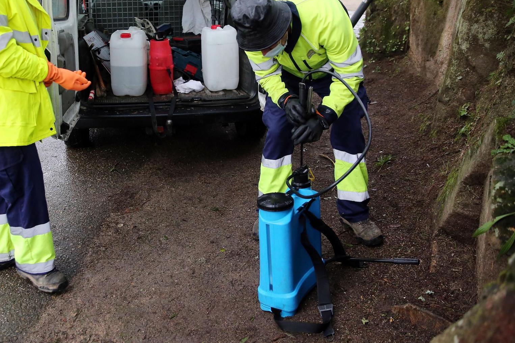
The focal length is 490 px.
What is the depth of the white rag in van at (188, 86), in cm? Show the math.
Endpoints: (173, 82), (203, 88)
Real span: about 29.8 cm
Span in the image = sqrt((203 - 173)^2 + (88 - 82)^2) = 31 px
Depth = focal length * real span / span in the image = 490 * 29.8 / 31 = 471.0 cm
